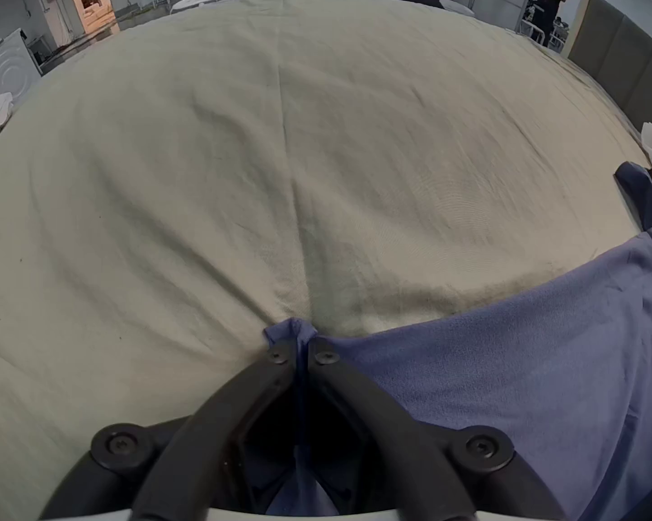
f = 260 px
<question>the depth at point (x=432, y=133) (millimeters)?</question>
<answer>Around 162 mm</answer>
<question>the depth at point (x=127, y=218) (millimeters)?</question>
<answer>Around 121 mm</answer>
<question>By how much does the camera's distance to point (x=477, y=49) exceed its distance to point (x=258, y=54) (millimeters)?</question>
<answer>Around 71 mm</answer>
